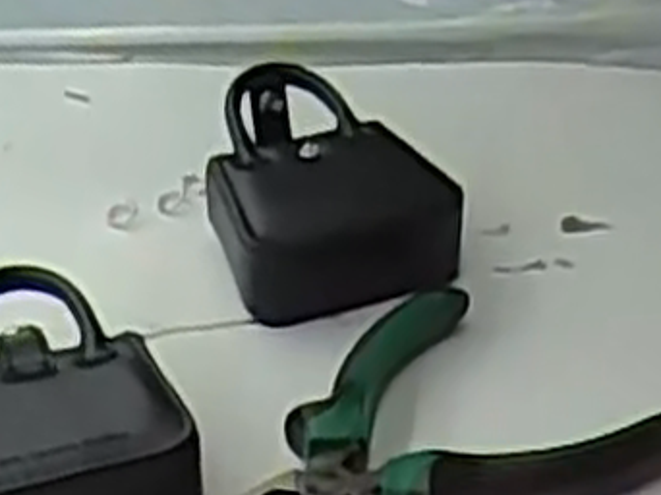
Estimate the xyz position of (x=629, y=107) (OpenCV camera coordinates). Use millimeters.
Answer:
(128, -60, 656)

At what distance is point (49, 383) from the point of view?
16.31 inches

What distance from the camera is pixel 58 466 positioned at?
38.0 cm

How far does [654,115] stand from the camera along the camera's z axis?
0.66 m

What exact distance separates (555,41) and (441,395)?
222 millimetres

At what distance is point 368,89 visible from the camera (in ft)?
2.18

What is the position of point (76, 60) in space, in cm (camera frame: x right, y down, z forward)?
(-11.4, -8.3, 66.1)

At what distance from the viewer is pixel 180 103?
24.46 inches

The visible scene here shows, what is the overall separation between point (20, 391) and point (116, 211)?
0.493ft

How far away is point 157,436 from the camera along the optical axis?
386 millimetres

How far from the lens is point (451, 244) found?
50.4 cm

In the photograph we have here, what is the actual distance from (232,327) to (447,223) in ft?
0.26

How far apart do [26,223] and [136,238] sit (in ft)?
0.14

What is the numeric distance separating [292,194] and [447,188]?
0.05m

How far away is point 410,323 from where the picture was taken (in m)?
0.47

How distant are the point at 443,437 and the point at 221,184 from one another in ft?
0.38

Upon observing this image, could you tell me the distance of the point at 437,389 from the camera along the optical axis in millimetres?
489

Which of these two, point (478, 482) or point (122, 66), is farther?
point (122, 66)

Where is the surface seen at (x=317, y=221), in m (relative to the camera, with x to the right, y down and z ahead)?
(-0.004, -0.008, 0.486)
